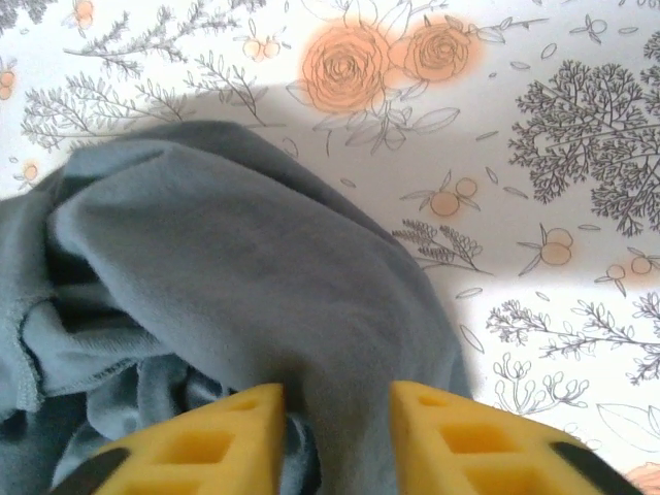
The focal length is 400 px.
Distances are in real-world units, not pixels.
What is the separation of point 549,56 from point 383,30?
0.233 feet

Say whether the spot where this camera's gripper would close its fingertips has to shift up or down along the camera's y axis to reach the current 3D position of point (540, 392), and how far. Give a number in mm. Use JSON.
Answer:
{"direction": "down", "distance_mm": 22}

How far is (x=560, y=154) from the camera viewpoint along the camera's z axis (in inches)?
6.35

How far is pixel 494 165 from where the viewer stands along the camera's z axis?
0.547 ft

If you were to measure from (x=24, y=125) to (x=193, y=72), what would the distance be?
107mm

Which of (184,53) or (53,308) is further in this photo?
(184,53)

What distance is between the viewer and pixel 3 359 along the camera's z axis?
0.391ft

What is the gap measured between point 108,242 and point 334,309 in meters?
0.066

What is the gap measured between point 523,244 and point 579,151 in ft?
0.142

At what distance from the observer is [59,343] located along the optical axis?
11.6cm

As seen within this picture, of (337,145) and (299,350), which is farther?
(337,145)

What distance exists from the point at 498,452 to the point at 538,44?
0.164 m

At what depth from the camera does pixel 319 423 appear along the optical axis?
3.57 inches

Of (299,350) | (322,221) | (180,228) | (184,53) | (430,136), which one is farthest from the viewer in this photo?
(184,53)

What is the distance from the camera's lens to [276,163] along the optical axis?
172 millimetres

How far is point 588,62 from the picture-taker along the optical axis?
6.34 inches

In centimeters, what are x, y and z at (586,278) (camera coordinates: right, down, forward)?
(9.9, 1.2, 15.7)

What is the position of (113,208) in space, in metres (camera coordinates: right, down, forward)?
(-0.066, -0.012, 0.120)

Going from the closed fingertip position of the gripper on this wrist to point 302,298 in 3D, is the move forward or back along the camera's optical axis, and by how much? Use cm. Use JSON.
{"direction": "forward", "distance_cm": 2.1}

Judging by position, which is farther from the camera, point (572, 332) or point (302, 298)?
point (572, 332)

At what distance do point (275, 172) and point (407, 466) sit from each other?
0.125 metres

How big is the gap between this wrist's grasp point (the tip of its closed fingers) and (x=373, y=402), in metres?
0.013

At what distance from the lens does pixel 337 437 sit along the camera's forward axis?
0.092m

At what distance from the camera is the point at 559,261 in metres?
0.159

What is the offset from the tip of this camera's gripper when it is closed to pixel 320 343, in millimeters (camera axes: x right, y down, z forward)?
(-4, -11, 8)

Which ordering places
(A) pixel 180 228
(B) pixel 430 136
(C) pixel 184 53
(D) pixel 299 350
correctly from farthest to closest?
1. (C) pixel 184 53
2. (B) pixel 430 136
3. (A) pixel 180 228
4. (D) pixel 299 350

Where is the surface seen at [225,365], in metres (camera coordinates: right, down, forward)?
(-0.026, 0.029, 0.098)
